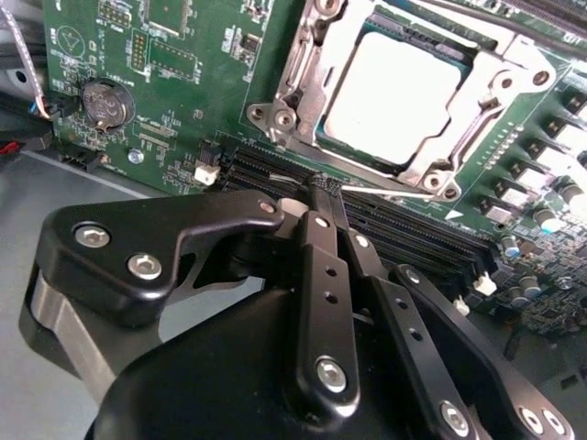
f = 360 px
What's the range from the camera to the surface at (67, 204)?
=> around 171 mm
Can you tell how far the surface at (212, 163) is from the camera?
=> around 156 mm
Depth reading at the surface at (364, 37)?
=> around 126 mm
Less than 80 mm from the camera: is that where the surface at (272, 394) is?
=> yes
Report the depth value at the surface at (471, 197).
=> around 166 mm
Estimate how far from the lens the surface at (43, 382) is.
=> around 116 mm
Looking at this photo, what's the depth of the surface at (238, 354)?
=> around 68 mm
